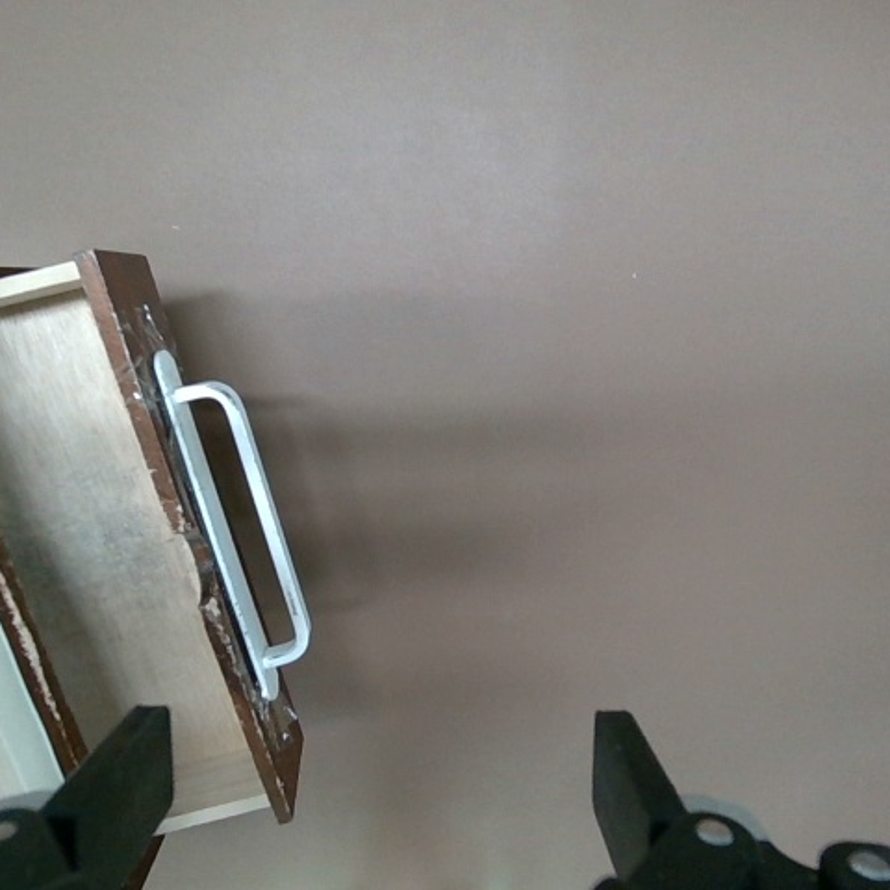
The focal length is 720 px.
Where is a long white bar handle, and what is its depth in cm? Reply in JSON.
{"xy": [266, 657], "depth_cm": 38.2}
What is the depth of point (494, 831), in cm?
66.9
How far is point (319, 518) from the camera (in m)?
0.577
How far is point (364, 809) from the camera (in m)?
0.656
